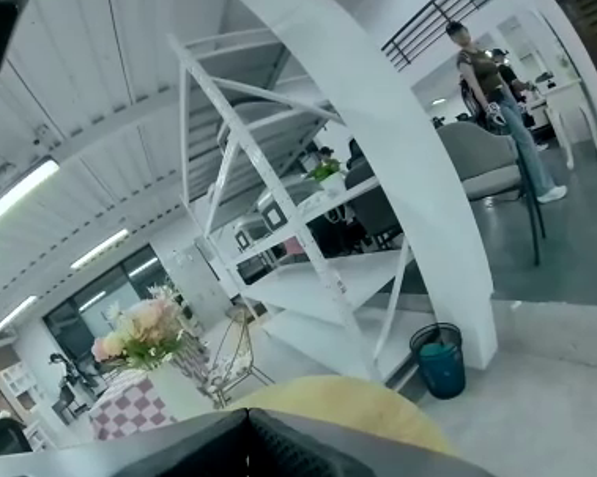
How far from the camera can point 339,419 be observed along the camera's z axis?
12.96 inches

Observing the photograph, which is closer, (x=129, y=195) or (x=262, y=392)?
(x=262, y=392)

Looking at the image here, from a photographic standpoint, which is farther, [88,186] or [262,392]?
[88,186]

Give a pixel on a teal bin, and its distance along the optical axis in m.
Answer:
(438, 361), 0.905 m

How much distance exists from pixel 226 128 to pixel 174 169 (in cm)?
304.5

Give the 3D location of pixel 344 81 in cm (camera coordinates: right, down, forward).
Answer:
(20.3, -65.4, 95.5)

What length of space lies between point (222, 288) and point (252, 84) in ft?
13.439

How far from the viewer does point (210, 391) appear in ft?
3.347

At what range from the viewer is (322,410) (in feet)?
1.201

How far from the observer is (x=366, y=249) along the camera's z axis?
2.171 metres

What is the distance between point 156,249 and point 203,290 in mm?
1294

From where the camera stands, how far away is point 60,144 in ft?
5.169

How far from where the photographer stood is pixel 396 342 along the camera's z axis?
48.61 inches

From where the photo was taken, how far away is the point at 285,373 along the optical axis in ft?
5.980

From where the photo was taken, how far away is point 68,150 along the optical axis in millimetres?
1608

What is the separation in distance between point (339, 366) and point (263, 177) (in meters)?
1.152

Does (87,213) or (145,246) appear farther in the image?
(145,246)

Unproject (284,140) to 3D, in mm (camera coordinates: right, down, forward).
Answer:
(-67, -542, 1326)
